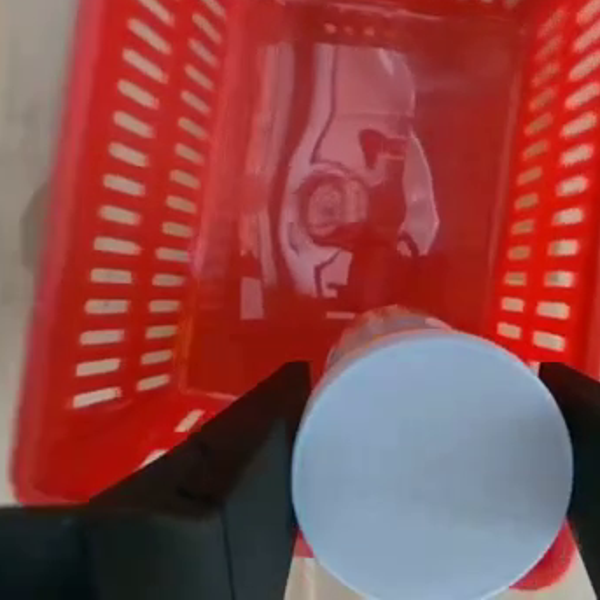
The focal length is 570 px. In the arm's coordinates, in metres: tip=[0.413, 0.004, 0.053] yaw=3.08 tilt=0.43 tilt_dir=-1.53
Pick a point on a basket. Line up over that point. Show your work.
Basket: at (347, 130)
Going straight down, the gripper lands at: (435, 382)
Error right in the picture ≈ -0.023 m
Error up in the picture ≈ 0.068 m
Picture right, in the arm's axes = (cos(yaw), sin(yaw)) = (cos(3.08), sin(3.08)) = (-0.998, 0.062)
Picture up, in the arm's axes = (-sin(yaw), cos(yaw)) = (-0.062, -0.998)
Move = error right × picture right + error up × picture up = -0.023 × (-0.998, 0.062) + 0.068 × (-0.062, -0.998) = (0.019, -0.069) m
Goal = tip + move = (0.413, 0.004) + (0.019, -0.069) = (0.432, -0.065) m
Length of the move = √(0.019² + (-0.069)²) = 0.072 m
Lined up to begin with (within 0.02 m)? 0.072 ≥ 0.02, so no
